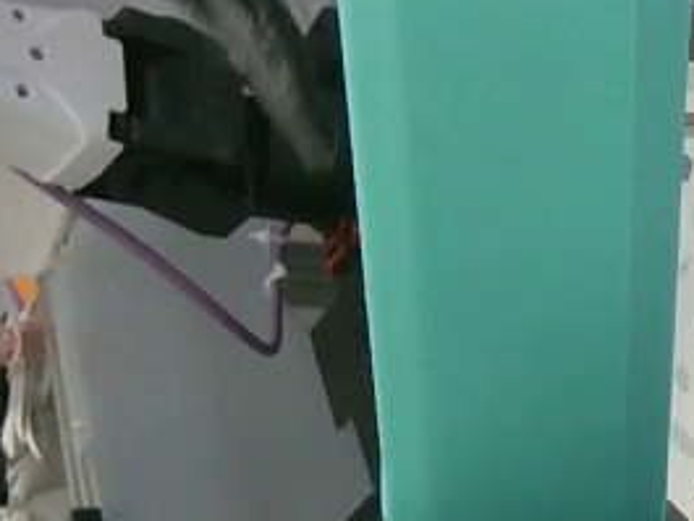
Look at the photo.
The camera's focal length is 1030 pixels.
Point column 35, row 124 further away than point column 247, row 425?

no

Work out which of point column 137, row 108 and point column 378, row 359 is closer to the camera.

point column 378, row 359

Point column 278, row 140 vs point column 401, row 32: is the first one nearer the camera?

no

